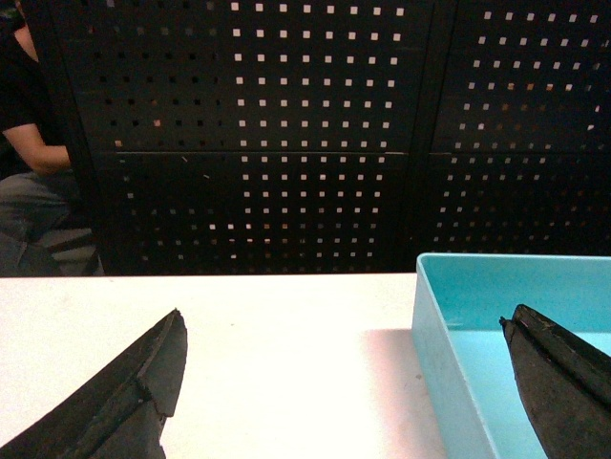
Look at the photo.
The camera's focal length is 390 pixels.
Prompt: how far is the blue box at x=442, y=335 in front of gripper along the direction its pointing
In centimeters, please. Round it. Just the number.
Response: 15

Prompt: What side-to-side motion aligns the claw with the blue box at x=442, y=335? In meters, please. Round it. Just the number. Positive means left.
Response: -0.10

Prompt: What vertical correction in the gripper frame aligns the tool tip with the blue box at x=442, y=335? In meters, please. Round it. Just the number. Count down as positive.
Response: 0.15

